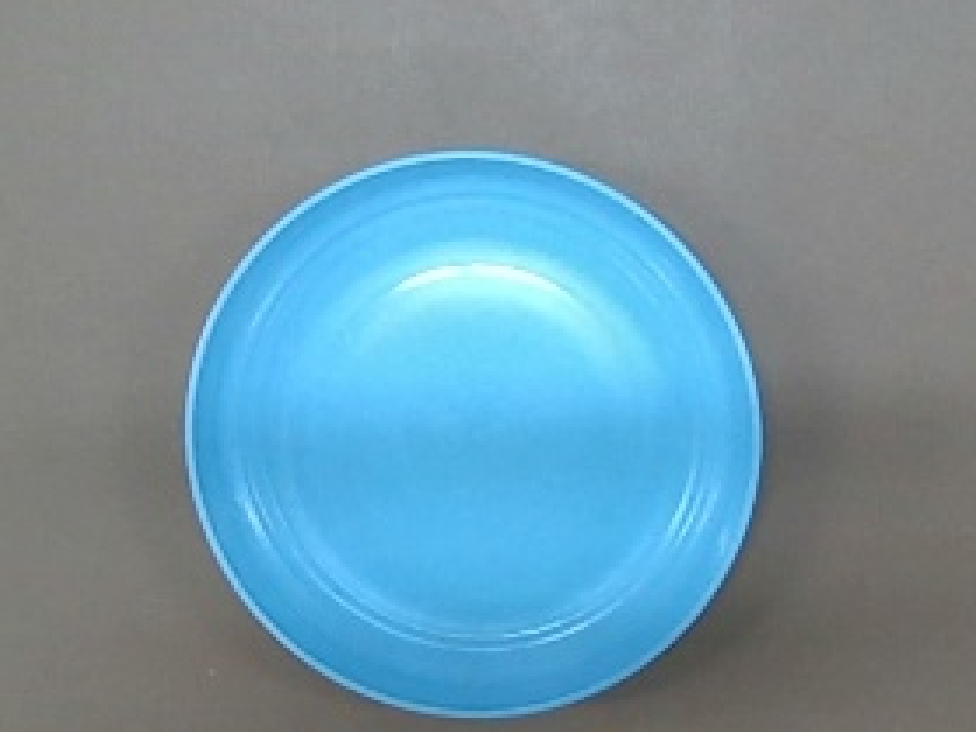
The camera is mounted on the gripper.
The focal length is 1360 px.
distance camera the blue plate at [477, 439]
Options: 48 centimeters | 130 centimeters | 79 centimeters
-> 48 centimeters
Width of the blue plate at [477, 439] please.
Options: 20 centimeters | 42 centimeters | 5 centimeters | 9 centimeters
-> 20 centimeters
